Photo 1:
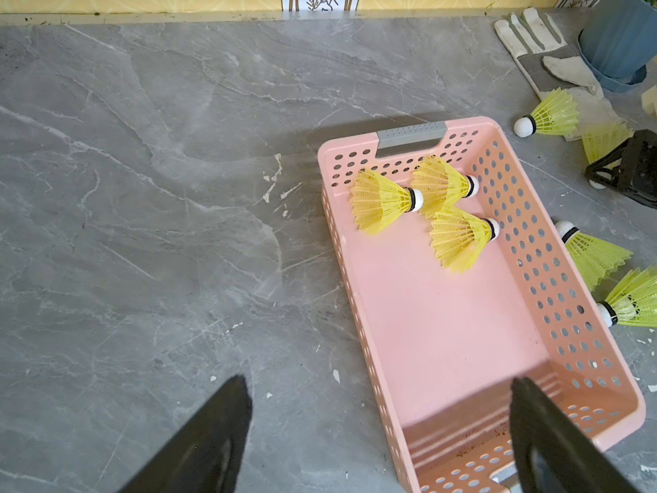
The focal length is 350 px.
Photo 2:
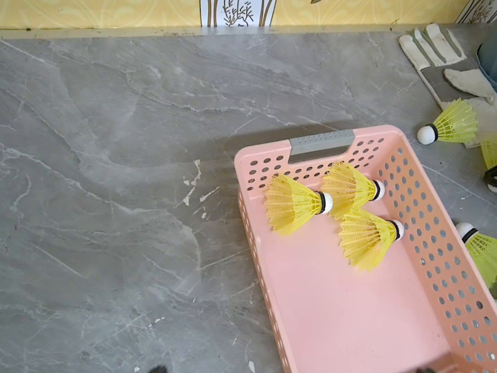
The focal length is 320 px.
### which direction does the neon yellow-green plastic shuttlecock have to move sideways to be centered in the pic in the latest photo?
left

